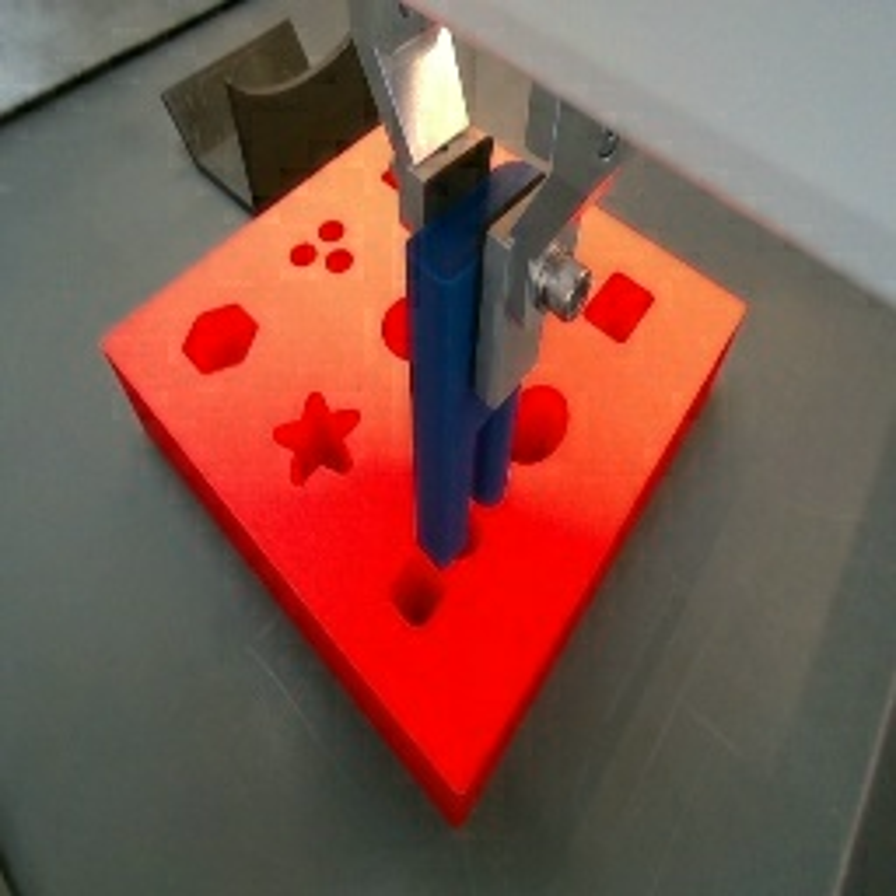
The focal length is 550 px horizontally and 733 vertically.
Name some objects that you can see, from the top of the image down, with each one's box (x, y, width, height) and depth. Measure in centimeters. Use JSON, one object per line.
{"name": "dark metal bracket", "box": [161, 21, 217, 193], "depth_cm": 34.6}
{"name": "red shape sorter board", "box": [105, 133, 637, 689], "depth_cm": 25.2}

